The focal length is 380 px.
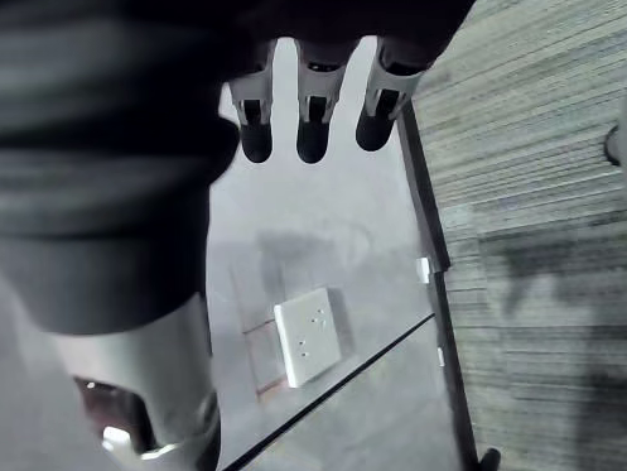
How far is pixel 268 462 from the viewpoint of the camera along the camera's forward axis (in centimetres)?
31.5

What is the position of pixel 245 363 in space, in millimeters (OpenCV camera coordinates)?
(-58, 108, 312)

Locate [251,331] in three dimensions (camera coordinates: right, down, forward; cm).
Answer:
(-5.4, 8.3, 32.3)

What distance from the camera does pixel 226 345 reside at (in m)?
0.30

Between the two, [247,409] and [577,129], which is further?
[577,129]

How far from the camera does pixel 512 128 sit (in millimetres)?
580

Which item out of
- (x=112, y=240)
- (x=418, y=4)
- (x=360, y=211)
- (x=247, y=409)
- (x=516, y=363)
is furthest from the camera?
(x=516, y=363)

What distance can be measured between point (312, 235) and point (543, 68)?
0.41 metres

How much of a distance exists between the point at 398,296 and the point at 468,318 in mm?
179

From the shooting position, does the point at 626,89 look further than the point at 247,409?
Yes

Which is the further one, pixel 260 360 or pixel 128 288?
pixel 260 360

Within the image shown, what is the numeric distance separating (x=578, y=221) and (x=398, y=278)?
25.0 centimetres

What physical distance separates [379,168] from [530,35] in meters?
0.27

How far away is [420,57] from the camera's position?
100 mm

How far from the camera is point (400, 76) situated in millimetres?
122

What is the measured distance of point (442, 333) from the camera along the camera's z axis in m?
0.65

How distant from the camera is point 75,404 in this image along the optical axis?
0.20 meters

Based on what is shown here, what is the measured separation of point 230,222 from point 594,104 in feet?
1.65

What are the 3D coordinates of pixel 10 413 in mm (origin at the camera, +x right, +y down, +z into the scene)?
(-158, 93, 179)

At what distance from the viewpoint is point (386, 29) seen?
0.239ft

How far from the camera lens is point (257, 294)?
13.19 inches

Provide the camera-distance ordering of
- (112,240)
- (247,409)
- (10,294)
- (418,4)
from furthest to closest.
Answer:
(247,409) > (10,294) > (418,4) > (112,240)

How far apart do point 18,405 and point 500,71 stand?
66.8 centimetres
